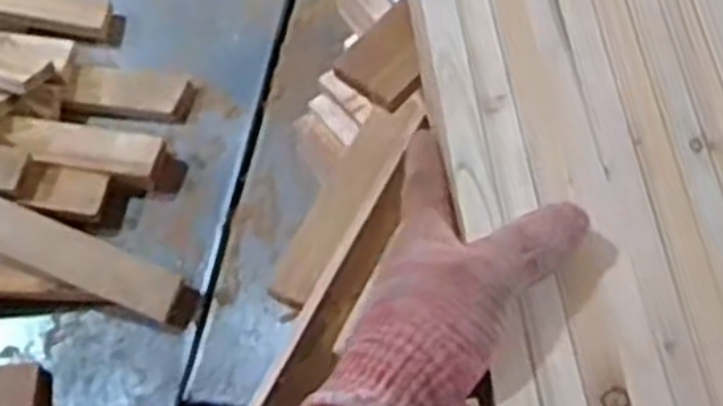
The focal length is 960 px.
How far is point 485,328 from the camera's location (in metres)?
0.394

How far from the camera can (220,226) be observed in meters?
1.007

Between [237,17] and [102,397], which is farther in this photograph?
[237,17]

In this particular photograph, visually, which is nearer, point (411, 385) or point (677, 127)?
point (411, 385)

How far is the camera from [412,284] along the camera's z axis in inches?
15.77

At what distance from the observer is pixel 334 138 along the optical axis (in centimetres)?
72.4

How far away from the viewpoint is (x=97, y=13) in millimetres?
1127

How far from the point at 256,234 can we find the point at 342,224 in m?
0.356

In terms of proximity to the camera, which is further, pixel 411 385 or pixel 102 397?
pixel 102 397

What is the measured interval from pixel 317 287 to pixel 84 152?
0.471 m

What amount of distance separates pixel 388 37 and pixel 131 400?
1.577 ft

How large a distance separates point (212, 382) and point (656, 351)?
0.601 m

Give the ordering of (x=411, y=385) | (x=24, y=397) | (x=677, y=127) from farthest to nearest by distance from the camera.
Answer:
1. (x=24, y=397)
2. (x=677, y=127)
3. (x=411, y=385)

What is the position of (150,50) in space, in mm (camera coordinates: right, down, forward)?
(-236, -172, 1107)

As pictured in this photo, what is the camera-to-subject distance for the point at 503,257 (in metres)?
0.403

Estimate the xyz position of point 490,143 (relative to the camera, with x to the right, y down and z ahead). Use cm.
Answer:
(6.4, -2.9, 46.8)

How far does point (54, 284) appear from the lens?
3.161ft

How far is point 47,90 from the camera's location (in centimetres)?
106.5

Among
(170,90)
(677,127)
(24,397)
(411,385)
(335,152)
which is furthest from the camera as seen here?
(170,90)

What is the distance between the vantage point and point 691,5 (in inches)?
20.40

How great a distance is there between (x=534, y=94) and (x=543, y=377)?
0.154 metres

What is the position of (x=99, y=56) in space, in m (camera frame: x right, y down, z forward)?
(-0.291, -0.165, 1.106)

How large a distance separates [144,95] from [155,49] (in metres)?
0.063
